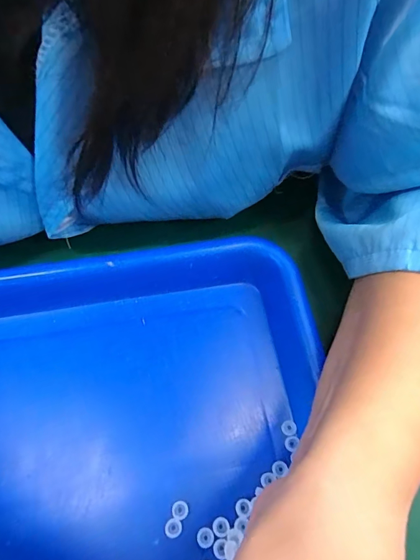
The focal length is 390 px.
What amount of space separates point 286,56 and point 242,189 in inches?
2.88

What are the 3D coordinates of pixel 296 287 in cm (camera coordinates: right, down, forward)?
(4.9, 0.4, 21.7)

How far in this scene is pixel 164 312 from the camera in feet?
0.776

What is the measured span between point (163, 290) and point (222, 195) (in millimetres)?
68

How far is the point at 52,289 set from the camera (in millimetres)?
239

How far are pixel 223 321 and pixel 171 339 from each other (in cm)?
3.3

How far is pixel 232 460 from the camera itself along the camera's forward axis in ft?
0.666

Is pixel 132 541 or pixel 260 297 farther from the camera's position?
pixel 260 297

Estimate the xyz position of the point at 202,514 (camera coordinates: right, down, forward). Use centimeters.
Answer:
(-0.4, 11.5, 18.9)

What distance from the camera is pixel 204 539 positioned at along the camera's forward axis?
7.14 inches

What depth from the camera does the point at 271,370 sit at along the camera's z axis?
0.220m

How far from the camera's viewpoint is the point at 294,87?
0.562ft

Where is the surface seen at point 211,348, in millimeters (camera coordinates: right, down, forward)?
(1, 41, 229)

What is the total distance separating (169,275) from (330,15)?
15.4cm

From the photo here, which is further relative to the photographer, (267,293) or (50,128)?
(267,293)

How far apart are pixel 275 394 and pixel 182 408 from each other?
0.053 m

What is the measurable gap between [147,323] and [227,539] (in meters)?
0.118

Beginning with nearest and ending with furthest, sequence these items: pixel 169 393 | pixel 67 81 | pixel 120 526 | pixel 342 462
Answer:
pixel 342 462, pixel 67 81, pixel 120 526, pixel 169 393

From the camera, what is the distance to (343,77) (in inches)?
6.57

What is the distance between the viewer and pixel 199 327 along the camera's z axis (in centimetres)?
23.4

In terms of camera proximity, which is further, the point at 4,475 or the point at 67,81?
the point at 4,475

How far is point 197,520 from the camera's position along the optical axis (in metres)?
0.188

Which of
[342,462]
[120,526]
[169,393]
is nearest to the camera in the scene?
[342,462]
